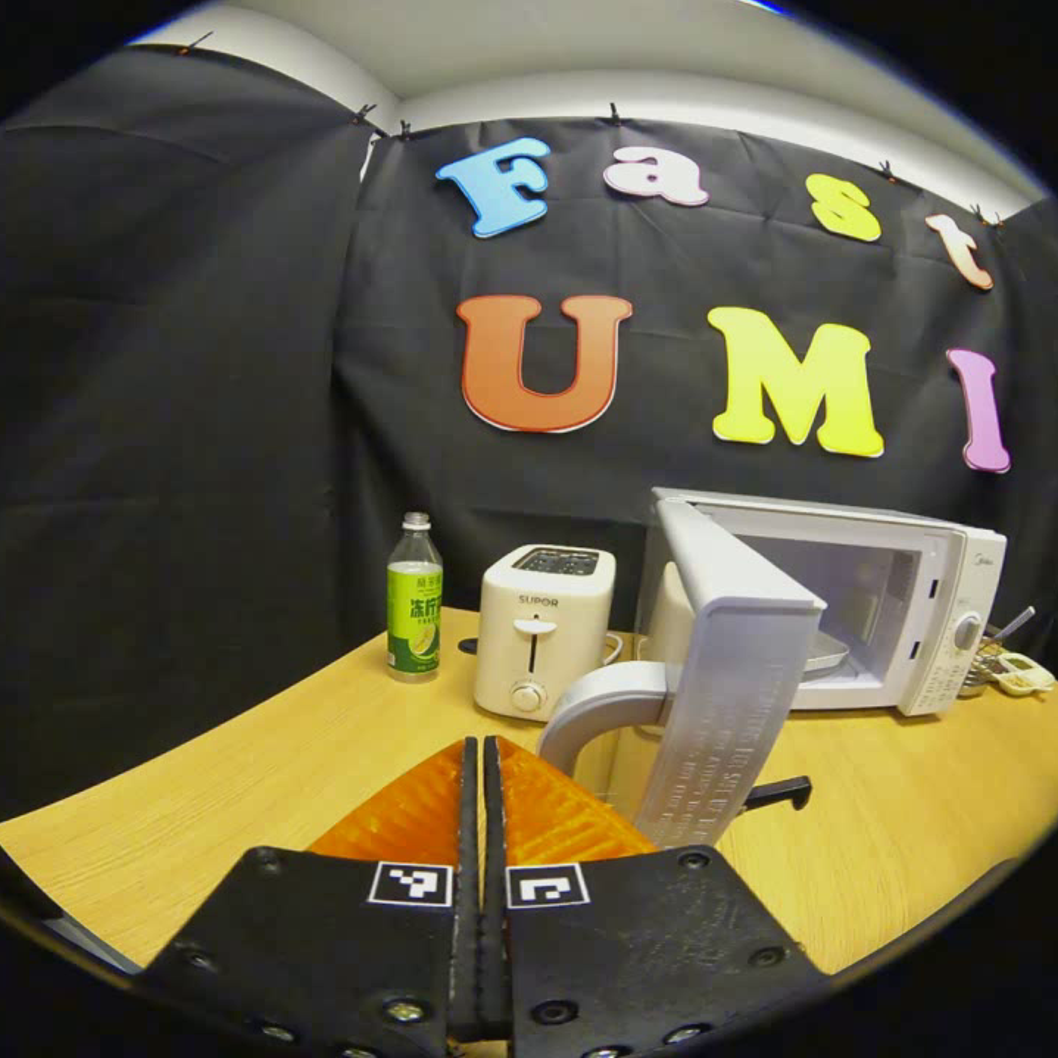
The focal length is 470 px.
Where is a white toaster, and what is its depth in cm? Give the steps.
Position in the image: (549, 581)
Opposite edges: (480, 626), (605, 639)
Size in pixels = √((605 - 480)² + (639 - 626)²) = 126 px
Actual size ≈ 11.3 cm
Distance from the camera = focal length × actual size / size in pixels = 470 × 11.3 / 126 = 42.2 cm
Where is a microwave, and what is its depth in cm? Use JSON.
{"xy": [870, 643], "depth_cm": 39.8}
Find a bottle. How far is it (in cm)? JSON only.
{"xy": [412, 559], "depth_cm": 48.1}
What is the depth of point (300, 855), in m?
0.065
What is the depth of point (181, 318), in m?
0.520
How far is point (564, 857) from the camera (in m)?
0.076
